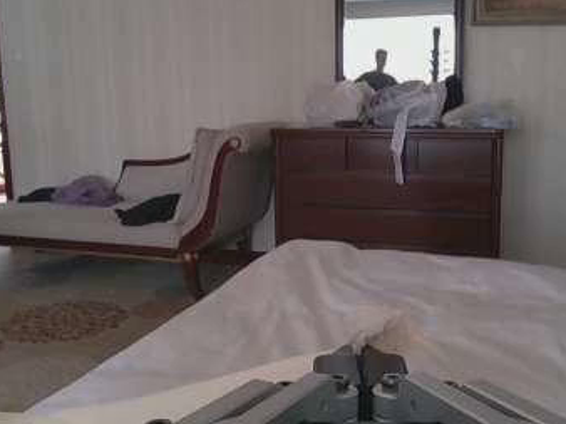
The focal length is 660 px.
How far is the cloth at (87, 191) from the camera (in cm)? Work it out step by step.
Actual size ≈ 34.5 cm
Opposite edges: (56, 191), (113, 191)
Apparent size = 113 - 56 = 57 px
Depth = focal length · actual size / apparent size = 660 · 34.5 / 57 = 399.5 cm
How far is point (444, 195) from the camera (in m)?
3.231
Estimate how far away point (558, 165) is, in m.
3.518
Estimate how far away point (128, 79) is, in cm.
419.1
